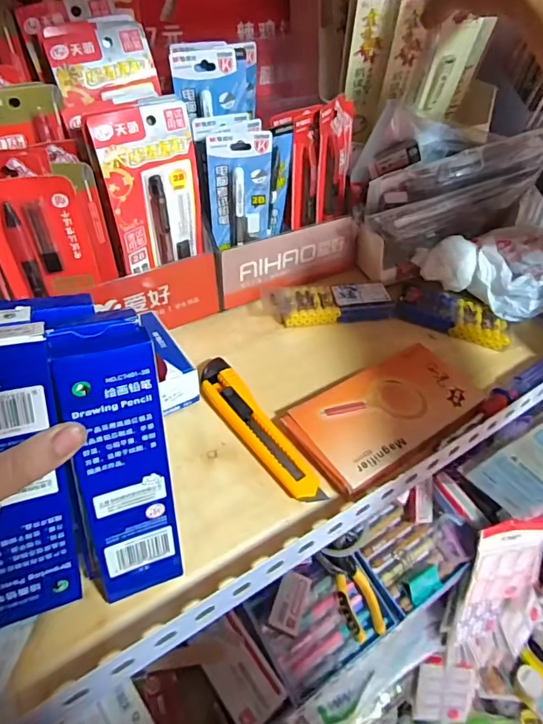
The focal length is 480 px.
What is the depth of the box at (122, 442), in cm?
26.8
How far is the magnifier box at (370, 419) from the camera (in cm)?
41.6
